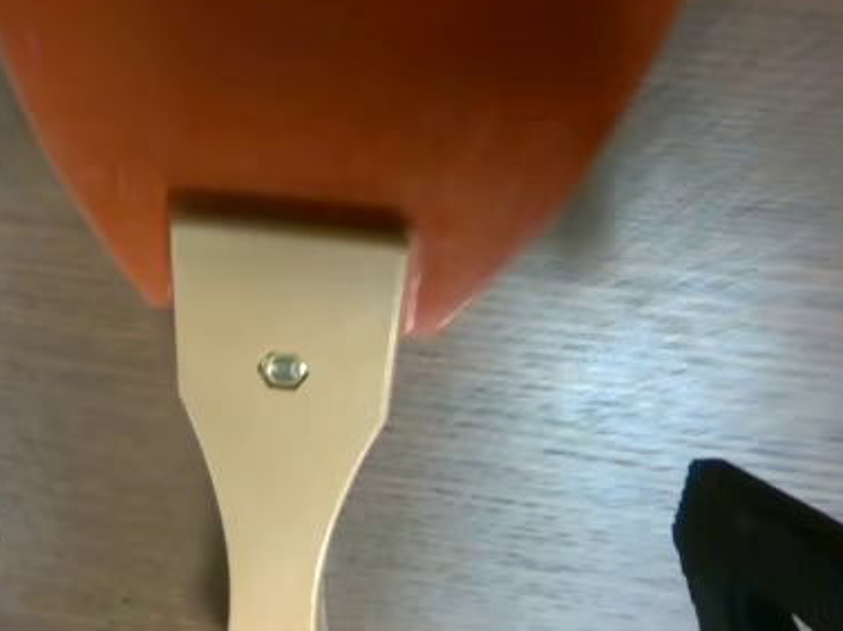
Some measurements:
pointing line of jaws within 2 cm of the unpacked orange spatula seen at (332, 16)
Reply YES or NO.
NO

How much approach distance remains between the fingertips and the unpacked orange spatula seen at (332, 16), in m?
About 0.024 m.

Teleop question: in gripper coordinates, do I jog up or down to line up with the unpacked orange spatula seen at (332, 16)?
Up.

